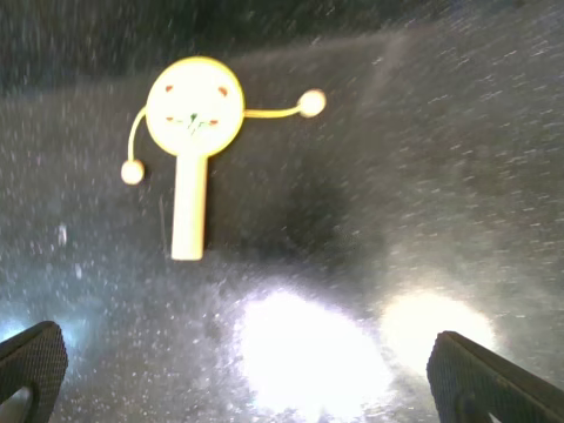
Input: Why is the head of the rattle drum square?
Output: The head of the rattle drum is actually round, not square.
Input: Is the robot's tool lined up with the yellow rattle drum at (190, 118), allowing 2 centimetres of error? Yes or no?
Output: no
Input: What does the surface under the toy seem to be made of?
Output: It looks like polished dark stone, perhaps granite, with lighter speckles.
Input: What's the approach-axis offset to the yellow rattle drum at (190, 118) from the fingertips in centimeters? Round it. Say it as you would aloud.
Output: twelve centimetres
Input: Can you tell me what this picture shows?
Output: A yellow rattle drum with a handle and two small balls on cords lies on a shiny, dark speckled surface, with two dark gripper fingers at the bottom corners.
